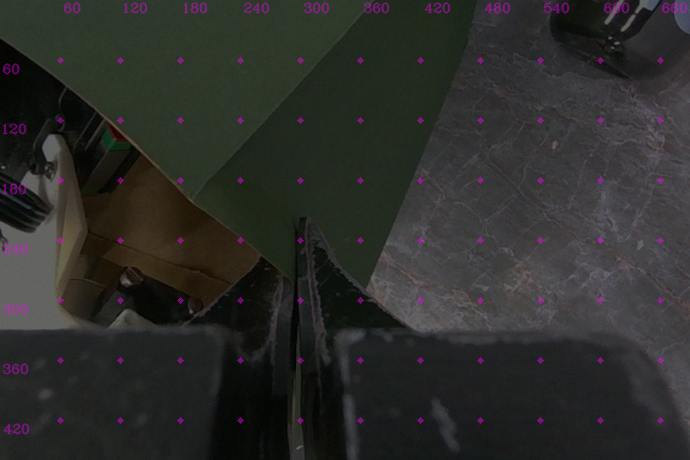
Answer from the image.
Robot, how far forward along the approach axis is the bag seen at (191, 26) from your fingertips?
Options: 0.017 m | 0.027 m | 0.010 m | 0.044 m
0.027 m
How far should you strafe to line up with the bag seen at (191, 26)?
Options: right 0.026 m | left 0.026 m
left 0.026 m
